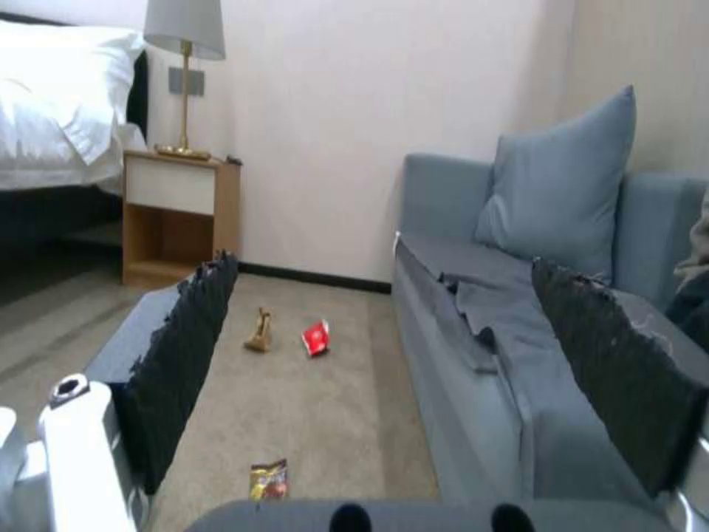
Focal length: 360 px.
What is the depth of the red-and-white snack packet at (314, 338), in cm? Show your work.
True size ≈ 9.7 cm
Edges: (303, 343), (328, 334)
Size in pixels = sqrt((328 - 303)^2 + (343 - 334)^2) = 27 px
Depth = focal length * true size / size in pixels = 360 * 9.7 / 27 = 129.3 cm
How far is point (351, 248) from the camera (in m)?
1.920
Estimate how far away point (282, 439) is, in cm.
85.5
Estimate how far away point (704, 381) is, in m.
0.075
